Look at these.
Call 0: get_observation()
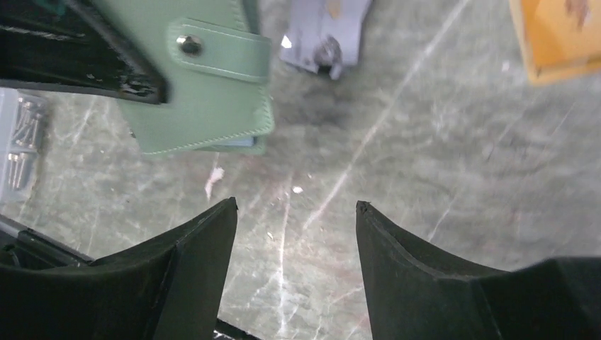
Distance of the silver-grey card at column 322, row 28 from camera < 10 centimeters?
nope

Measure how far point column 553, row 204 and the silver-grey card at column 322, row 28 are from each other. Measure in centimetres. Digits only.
20.1

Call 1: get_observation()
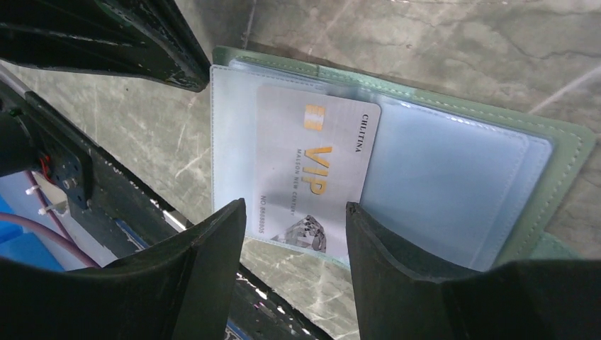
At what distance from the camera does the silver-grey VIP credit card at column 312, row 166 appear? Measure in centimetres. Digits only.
15.0

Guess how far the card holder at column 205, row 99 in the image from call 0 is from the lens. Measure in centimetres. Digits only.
15.7

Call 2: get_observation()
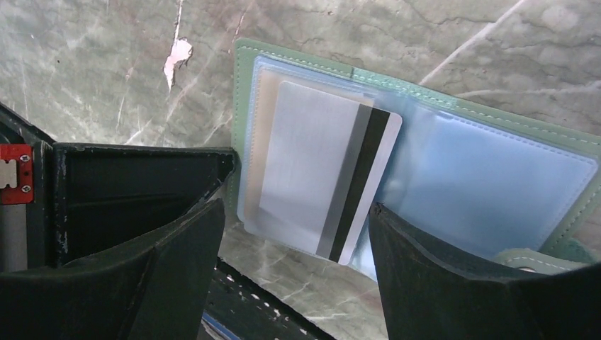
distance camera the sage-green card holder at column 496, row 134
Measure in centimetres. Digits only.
12.1

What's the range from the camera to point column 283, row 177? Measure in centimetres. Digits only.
16.3

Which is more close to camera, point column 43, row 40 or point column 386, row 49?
point column 386, row 49

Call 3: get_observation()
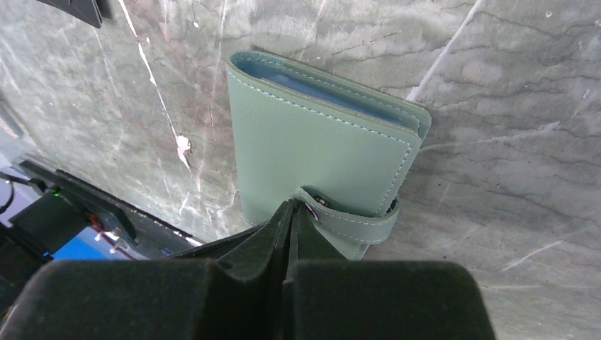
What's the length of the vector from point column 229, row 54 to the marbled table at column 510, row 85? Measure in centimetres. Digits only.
10.3

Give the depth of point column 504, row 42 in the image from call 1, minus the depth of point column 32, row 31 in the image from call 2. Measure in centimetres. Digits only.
-11.0

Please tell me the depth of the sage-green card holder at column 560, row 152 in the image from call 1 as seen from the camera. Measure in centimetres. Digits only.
10.6

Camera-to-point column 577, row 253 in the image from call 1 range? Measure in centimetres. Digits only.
11.3

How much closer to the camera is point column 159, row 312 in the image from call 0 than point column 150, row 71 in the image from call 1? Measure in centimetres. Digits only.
6.7

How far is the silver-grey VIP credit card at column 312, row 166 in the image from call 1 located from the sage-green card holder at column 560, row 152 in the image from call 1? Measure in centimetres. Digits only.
9.6

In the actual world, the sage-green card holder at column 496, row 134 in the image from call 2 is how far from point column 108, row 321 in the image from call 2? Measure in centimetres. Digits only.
13.8

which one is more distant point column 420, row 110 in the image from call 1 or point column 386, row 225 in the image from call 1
point column 386, row 225 in the image from call 1

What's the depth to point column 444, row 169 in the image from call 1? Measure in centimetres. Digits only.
12.5

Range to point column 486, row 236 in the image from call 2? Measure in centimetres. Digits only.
13.8

